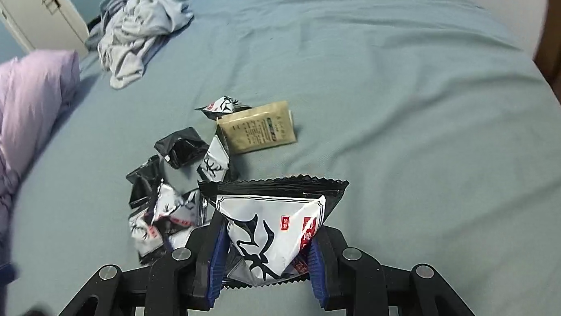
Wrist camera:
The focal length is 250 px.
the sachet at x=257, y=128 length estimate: 7.5 centimeters
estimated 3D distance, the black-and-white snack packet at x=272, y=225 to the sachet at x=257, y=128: 17.4 centimeters
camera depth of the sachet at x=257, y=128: 25.8 centimeters
